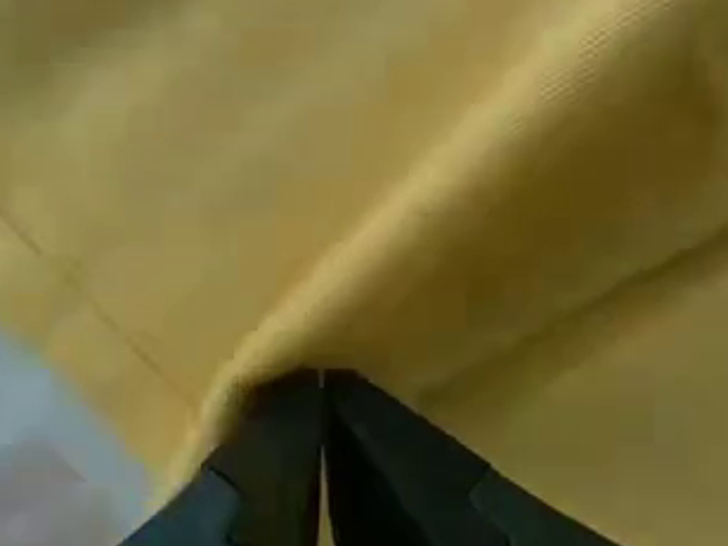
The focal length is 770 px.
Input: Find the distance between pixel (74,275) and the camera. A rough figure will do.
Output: About 12 centimeters
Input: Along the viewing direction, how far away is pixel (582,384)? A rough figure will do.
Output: About 12 centimeters
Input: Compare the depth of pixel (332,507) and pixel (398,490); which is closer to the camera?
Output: Pixel (398,490)
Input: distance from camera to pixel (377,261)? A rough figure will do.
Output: About 11 centimeters
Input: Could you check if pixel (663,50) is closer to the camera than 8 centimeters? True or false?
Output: False
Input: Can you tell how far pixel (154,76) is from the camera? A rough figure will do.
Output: About 11 centimeters
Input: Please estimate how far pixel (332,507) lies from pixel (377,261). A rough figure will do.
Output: About 3 centimeters
